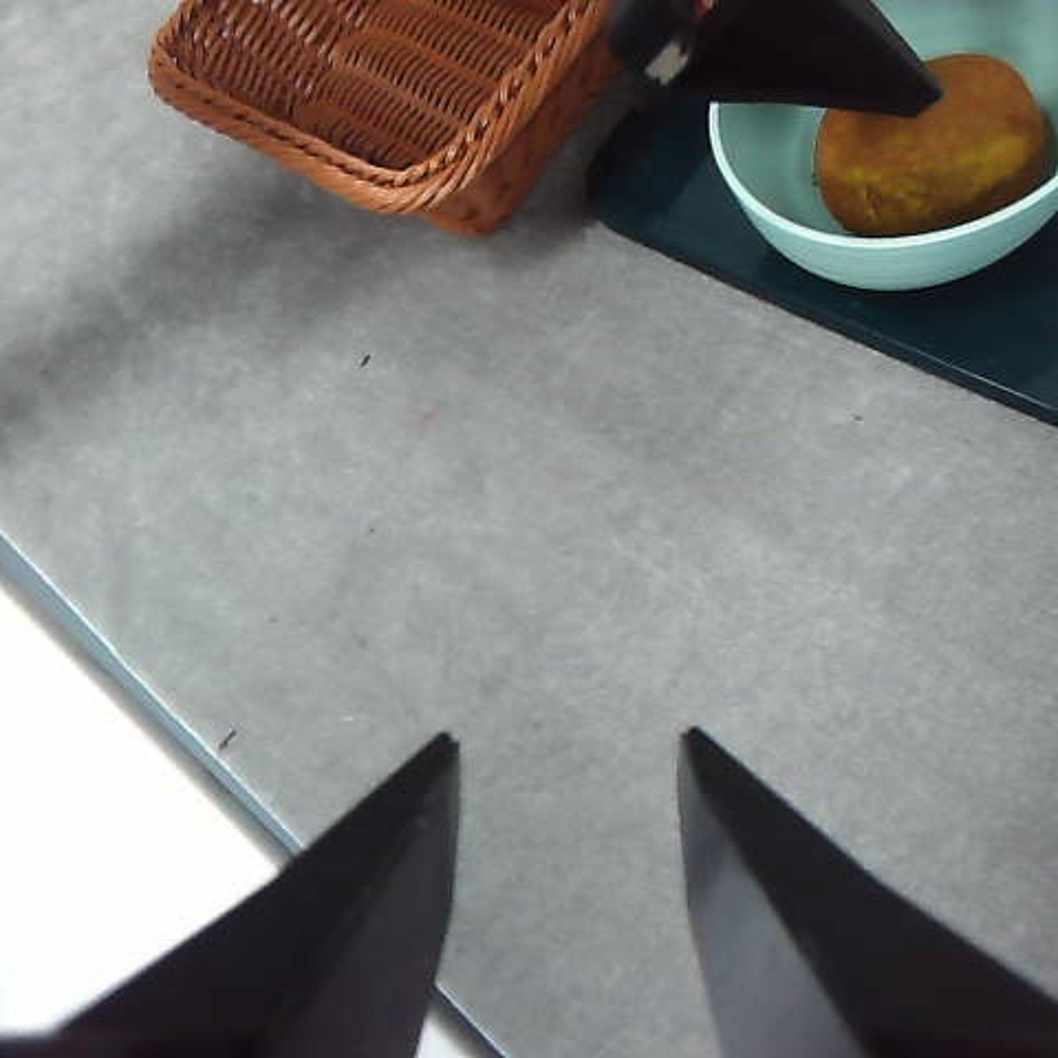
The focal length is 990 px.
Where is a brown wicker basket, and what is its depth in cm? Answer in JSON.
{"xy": [430, 109], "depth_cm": 43.8}
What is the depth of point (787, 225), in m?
0.303
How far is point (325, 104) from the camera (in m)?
0.462
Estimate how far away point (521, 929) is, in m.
0.305
